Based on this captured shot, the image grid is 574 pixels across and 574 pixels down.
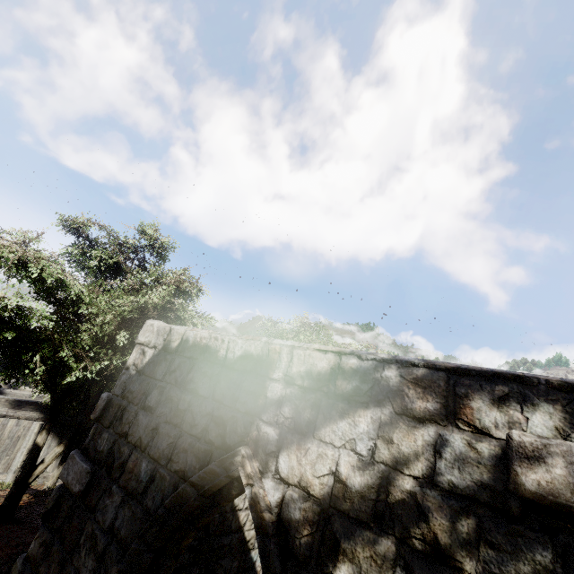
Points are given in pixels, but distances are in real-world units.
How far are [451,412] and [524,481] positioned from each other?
531mm

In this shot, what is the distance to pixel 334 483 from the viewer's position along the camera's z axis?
2.37 meters

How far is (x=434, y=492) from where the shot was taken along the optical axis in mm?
2027

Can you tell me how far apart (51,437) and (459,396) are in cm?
1918

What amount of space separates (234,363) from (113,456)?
7.01 feet

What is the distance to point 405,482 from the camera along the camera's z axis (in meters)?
2.13

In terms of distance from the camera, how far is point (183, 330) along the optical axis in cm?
444

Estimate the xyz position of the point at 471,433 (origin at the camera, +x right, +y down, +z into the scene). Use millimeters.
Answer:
(1340, 1066, 2086)

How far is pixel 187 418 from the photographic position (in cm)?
351

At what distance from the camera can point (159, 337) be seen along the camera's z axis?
4.67m

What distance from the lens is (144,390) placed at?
4.19 metres

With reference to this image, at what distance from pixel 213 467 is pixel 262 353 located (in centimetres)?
124

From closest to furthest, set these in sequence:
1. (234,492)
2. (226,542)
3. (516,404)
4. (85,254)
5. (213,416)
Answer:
(516,404) < (234,492) < (213,416) < (226,542) < (85,254)

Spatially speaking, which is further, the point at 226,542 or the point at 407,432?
the point at 226,542

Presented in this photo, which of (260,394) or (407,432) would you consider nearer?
(407,432)

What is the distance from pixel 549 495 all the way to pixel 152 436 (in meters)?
3.86

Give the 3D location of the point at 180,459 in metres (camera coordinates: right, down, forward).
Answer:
(-1.21, 1.96, 3.26)

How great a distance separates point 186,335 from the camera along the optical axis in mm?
4336

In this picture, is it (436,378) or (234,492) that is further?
(234,492)

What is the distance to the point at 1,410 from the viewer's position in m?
13.1

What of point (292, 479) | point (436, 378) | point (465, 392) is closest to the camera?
point (465, 392)

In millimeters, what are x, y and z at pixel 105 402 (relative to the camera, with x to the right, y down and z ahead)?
(-2806, 1780, 4434)

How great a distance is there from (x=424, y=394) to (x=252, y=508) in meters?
1.82
